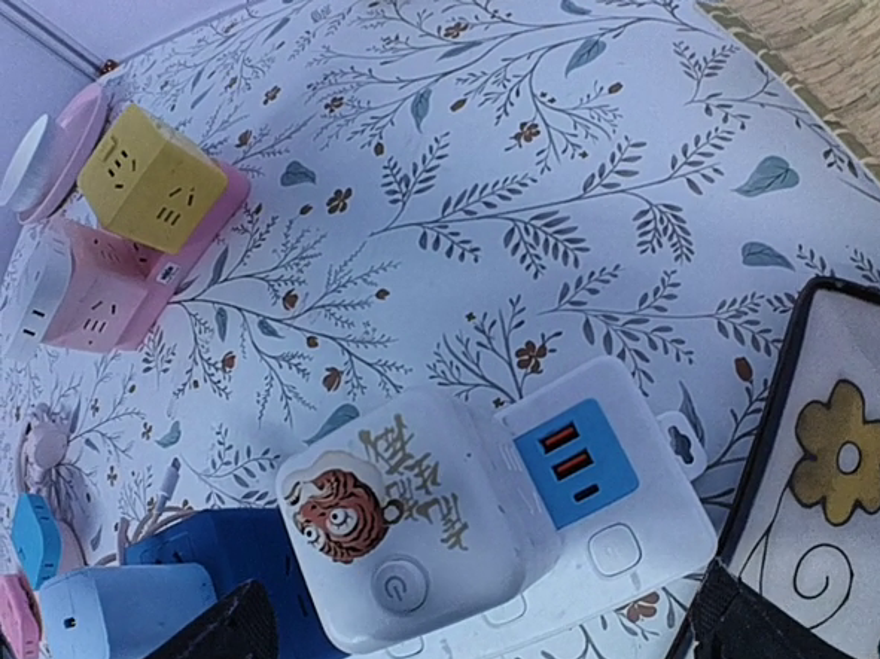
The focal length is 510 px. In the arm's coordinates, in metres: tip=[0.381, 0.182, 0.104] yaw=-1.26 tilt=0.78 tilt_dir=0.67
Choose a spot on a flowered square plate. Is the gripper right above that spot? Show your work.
Flowered square plate: pixel (839, 531)
Spot straight below the gripper: (499, 604)
Error right in the picture ≈ 0.101 m
Error up in the picture ≈ 0.001 m
Picture right, in the arm's axes = (cos(yaw), sin(yaw)) = (cos(-1.26), sin(-1.26)) = (0.306, -0.952)
Picture up, in the arm's axes = (-sin(yaw), cos(yaw)) = (0.952, 0.306)
Move = error right * picture right + error up * picture up = 0.101 * (0.306, -0.952) + 0.001 * (0.952, 0.306) = (0.032, -0.096) m
Target = tip + move = (0.381, 0.182) + (0.032, -0.096) = (0.413, 0.086) m
Distance to move = sqrt(0.032^2 + (-0.096)^2) = 0.101 m
Lined up (within 0.02 m)? 0.101 >= 0.02, so no
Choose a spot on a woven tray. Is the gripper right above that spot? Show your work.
Woven tray: pixel (868, 63)
Spot straight below the gripper: (499, 604)
Error right in the picture ≈ 0.175 m
Error up in the picture ≈ 0.203 m
Picture right, in the arm's axes = (cos(yaw), sin(yaw)) = (cos(-1.26), sin(-1.26)) = (0.306, -0.952)
Picture up, in the arm's axes = (-sin(yaw), cos(yaw)) = (0.952, 0.306)
Move = error right * picture right + error up * picture up = 0.175 * (0.306, -0.952) + 0.203 * (0.952, 0.306) = (0.247, -0.104) m
Target = tip + move = (0.381, 0.182) + (0.247, -0.104) = (0.628, 0.078) m
Distance to move = sqrt(0.247^2 + (-0.104)^2) = 0.268 m
Lined up (within 0.02 m)? 0.268 >= 0.02, so no
